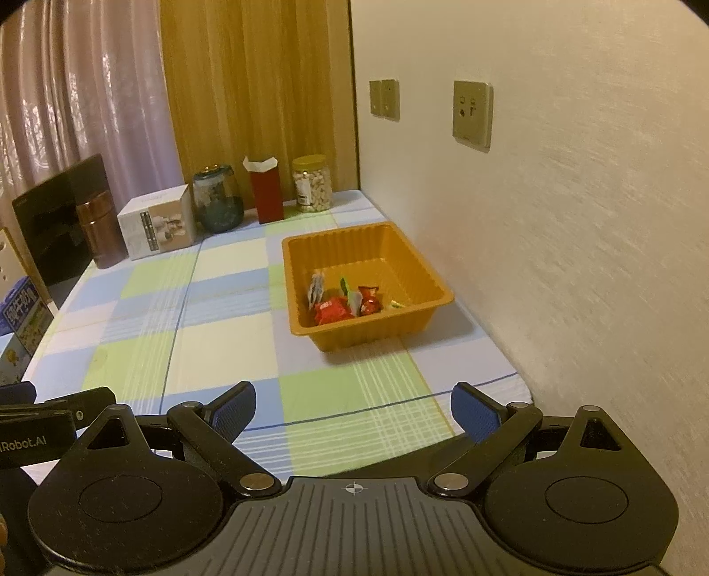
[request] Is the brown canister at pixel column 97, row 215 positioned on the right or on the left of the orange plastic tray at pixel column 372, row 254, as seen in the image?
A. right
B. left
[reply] B
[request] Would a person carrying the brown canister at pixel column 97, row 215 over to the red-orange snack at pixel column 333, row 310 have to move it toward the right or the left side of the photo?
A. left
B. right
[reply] B
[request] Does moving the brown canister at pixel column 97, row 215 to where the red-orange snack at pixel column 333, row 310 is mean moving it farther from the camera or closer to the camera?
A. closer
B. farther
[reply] A
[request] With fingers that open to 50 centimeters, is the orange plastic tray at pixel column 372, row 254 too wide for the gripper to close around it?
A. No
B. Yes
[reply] A
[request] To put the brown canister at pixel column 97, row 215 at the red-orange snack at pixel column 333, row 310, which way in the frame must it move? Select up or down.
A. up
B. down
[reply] B
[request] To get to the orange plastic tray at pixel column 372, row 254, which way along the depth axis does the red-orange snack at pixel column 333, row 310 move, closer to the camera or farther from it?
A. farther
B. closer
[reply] A
